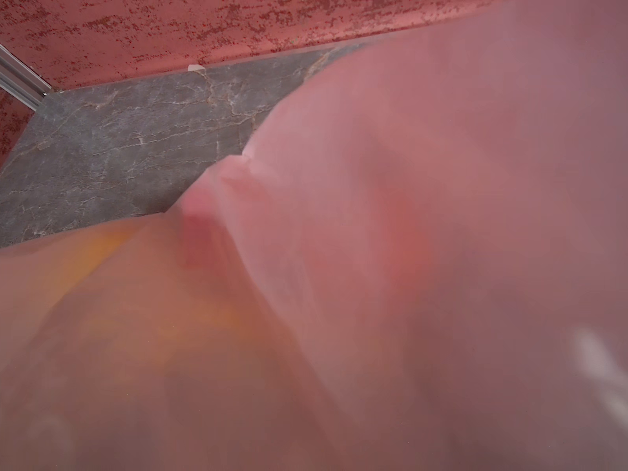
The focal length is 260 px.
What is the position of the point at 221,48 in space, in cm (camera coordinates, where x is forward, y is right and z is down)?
(29.4, -10.9, -20.5)

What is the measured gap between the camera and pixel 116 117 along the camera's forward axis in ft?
0.942

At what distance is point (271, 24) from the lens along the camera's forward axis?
264mm

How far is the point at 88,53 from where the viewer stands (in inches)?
12.40

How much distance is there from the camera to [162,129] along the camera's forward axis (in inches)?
10.26

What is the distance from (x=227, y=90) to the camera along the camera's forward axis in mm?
258

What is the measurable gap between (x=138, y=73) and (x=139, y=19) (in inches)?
3.34

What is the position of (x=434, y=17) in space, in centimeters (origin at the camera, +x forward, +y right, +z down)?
(24.2, 10.4, -18.1)

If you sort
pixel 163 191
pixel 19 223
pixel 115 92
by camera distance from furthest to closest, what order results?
pixel 115 92, pixel 19 223, pixel 163 191

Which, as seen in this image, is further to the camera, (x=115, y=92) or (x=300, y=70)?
(x=115, y=92)

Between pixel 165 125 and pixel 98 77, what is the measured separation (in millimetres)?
216

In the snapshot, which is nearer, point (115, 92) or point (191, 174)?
point (191, 174)

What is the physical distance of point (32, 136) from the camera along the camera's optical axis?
31.8 centimetres

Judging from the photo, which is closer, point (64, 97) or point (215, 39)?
point (215, 39)

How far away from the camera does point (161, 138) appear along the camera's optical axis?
0.256 m

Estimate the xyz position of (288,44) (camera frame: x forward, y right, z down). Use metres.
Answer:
(0.281, -0.029, -0.195)

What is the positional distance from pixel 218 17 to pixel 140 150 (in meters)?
0.154

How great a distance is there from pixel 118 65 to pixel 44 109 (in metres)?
0.132

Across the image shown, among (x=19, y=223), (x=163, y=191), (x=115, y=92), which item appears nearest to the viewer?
(x=163, y=191)

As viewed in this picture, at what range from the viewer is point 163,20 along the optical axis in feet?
0.879

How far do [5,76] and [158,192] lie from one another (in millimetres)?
365

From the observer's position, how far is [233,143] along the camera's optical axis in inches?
9.11

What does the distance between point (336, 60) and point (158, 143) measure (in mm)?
190
